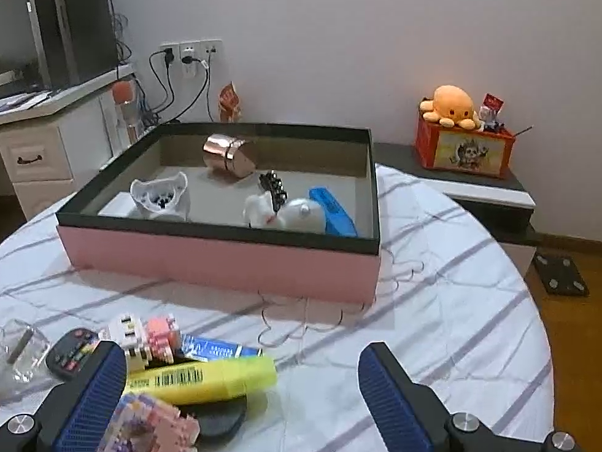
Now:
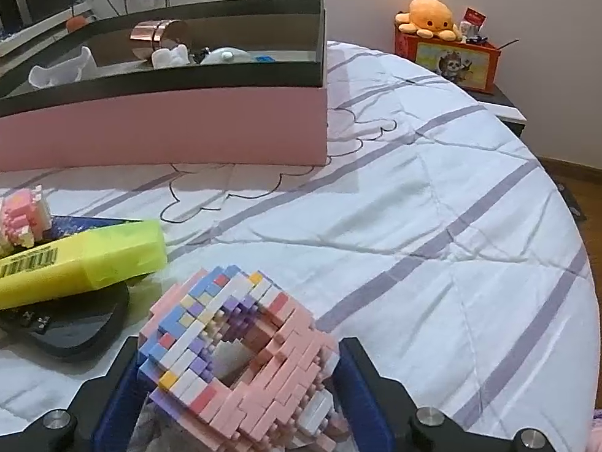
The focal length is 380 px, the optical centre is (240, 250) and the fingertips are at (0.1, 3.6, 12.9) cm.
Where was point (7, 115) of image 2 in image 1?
[115, 230]
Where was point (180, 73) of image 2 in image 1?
[275, 235]
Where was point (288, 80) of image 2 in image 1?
[355, 249]
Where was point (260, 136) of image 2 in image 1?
[329, 283]
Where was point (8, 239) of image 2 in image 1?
[151, 354]
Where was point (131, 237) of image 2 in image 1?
[255, 366]
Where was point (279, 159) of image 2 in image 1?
[340, 298]
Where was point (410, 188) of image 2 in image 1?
[429, 327]
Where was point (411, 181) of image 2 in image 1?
[430, 321]
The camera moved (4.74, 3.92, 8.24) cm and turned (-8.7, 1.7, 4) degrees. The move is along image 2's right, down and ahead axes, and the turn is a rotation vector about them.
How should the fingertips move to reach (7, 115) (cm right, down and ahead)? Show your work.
Match in image 1: (115, 230)
Lens distortion: too large to triangulate
Estimated depth ≈ 21.5 cm
Right of the camera ≈ -16.2 cm
Down from the camera ≈ -9.4 cm
From the fingertips = (right, down, depth) - fingertips = (-16.2, -9.4, 21.5) - (0.1, 3.6, 12.9) = (-16.3, -13.0, 8.6) cm
Between the fingers? no
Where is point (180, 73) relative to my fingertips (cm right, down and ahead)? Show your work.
Match in image 1: (275, 235)
Lens distortion: too large to triangulate
Estimated depth ≈ 18.0 cm
Right of the camera ≈ -3.1 cm
Down from the camera ≈ -9.2 cm
From the fingertips = (right, down, depth) - fingertips = (-3.1, -9.2, 18.0) - (0.1, 3.6, 12.9) = (-3.2, -12.8, 5.1) cm
Between the fingers? no
